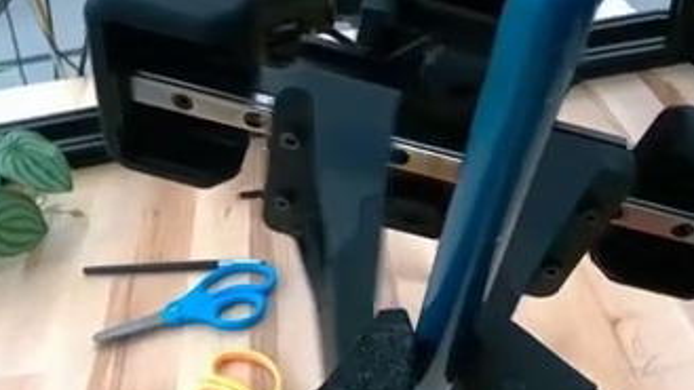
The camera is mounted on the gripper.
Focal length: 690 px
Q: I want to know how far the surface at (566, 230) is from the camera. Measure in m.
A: 0.172 m or so.
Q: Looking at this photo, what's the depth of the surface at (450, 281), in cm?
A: Around 8.8 cm.
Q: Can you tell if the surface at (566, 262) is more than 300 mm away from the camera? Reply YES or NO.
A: NO.
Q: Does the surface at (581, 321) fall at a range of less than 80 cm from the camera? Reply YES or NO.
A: YES.
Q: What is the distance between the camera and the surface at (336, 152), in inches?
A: Around 6.2 in.
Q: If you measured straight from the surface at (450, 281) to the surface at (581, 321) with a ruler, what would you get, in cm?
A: I'd say 34.9 cm.
